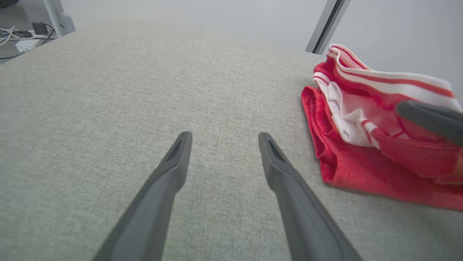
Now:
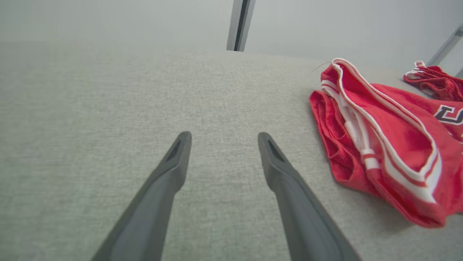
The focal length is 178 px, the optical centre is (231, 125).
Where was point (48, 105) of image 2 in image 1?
[208, 65]
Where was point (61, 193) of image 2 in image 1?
[234, 113]
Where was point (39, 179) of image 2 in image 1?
[219, 103]
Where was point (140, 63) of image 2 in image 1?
[256, 51]
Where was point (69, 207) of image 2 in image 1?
[240, 121]
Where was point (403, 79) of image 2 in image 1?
out of view
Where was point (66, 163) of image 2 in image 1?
[231, 99]
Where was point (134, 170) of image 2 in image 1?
[272, 113]
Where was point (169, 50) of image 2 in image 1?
[273, 45]
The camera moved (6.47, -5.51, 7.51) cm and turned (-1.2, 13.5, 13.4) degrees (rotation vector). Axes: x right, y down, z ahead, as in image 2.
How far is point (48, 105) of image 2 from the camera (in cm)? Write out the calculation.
Match in image 1: (208, 65)
Lens distortion: too large to triangulate
Depth by eye ≈ 16.0 cm
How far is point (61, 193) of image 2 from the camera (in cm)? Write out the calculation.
Match in image 1: (234, 113)
Lens distortion: too large to triangulate
Depth by eye ≈ 10.8 cm
